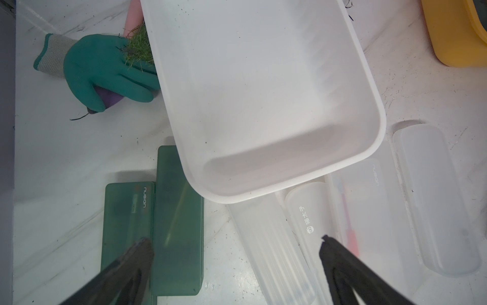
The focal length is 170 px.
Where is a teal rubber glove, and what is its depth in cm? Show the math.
Location: (95, 66)
Edges: (66, 79), (145, 63)
Apparent size = sqrt((145 - 66)^2 + (79 - 63)^2) = 81 px
True size ≈ 13.0 cm
Distance from the camera = focal length * true size / apparent size = 170 * 13.0 / 81 = 27.3 cm
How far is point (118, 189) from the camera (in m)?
0.254
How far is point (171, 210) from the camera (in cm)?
25.1
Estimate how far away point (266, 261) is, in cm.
26.1
